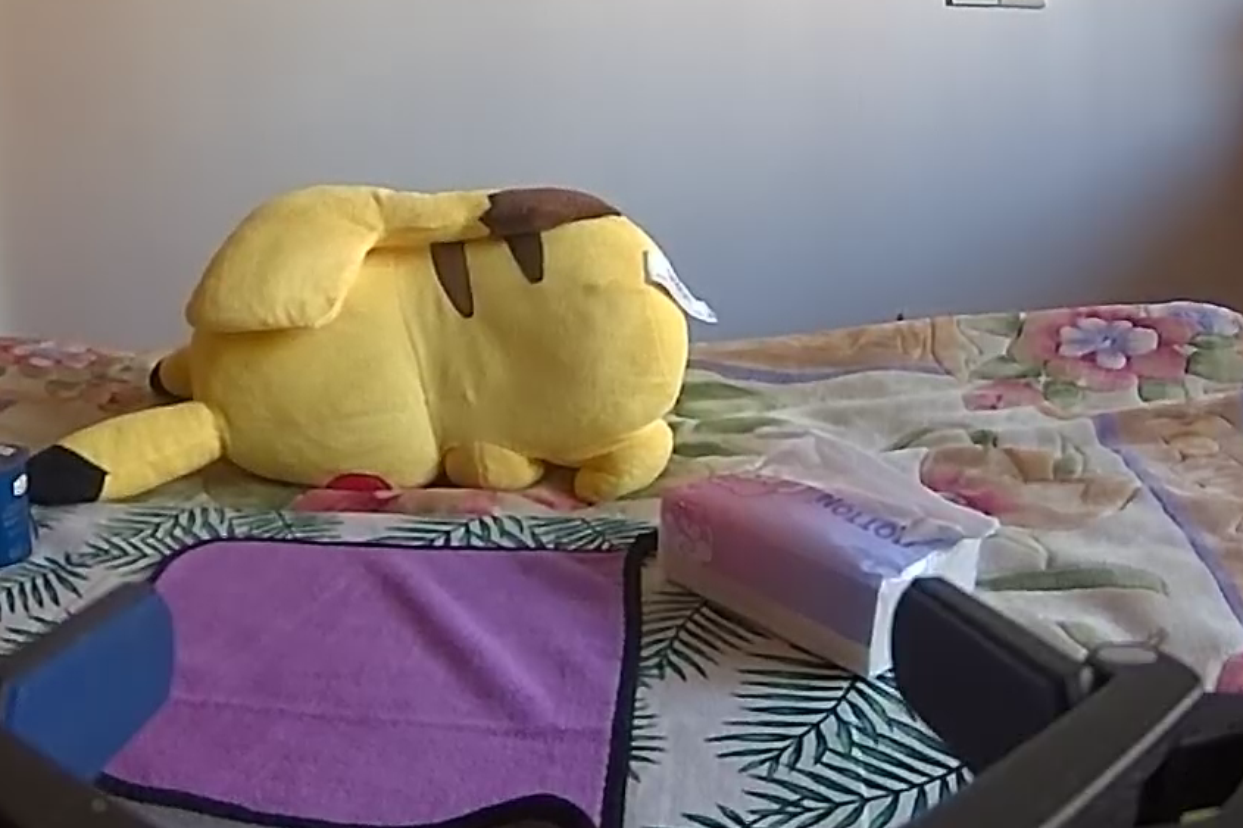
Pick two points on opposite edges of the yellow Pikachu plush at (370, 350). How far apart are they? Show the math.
Real size ≈ 21.5 cm
Endpoints: (369, 188), (371, 473)
Size in pixels = √((371 - 369)² + (473 - 188)²) = 285 px
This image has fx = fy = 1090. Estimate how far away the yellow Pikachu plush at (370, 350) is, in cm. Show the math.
Depth = focal length · real size / size in pixels = 1090 · 21.5 / 285 = 82.2 cm
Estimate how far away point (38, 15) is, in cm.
185.6
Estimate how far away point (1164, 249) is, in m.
1.65
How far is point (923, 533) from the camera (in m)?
0.50
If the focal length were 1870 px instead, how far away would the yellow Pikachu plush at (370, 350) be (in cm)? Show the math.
Depth = focal length · real size / size in pixels = 1870 · 21.5 / 285 = 141.1 cm
